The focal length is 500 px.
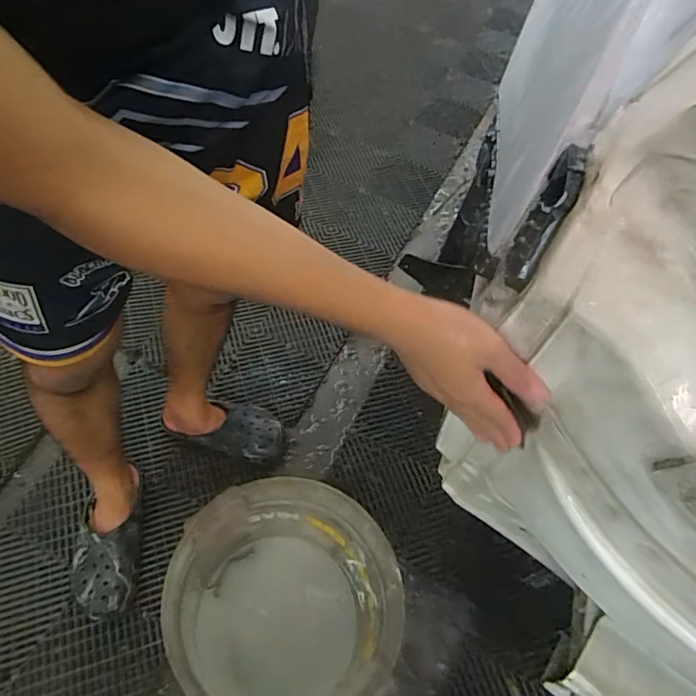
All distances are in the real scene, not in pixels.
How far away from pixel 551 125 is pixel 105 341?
0.506 metres

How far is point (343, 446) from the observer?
1.065m

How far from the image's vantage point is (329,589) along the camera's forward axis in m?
0.892

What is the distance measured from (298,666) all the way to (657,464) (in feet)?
2.298

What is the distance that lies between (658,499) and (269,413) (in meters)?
0.798

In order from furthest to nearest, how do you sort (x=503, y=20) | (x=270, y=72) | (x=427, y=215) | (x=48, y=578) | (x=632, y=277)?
(x=503, y=20) → (x=427, y=215) → (x=48, y=578) → (x=270, y=72) → (x=632, y=277)

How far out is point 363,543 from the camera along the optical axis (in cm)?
75.9

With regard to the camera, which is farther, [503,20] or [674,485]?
[503,20]

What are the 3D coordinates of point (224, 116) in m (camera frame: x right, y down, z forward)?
(-0.107, -0.200, 0.427)

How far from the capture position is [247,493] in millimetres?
736

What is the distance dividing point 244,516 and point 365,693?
28.9 cm

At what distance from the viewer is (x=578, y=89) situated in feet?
1.258

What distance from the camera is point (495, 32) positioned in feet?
6.662

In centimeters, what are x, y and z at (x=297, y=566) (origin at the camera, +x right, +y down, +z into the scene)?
(-9.2, 39.0, 90.0)

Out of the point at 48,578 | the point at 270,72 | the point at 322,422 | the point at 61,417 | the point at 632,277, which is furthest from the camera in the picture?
the point at 322,422

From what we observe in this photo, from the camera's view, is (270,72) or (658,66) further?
(270,72)

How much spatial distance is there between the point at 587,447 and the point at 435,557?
66.2cm

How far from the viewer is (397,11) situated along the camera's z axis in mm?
2260

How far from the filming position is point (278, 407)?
1092mm

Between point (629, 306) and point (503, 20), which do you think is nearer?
point (629, 306)

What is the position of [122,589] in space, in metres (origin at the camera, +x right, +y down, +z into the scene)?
(-0.380, 0.405, 0.829)

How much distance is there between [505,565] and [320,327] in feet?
2.098

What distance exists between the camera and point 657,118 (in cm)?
30.5
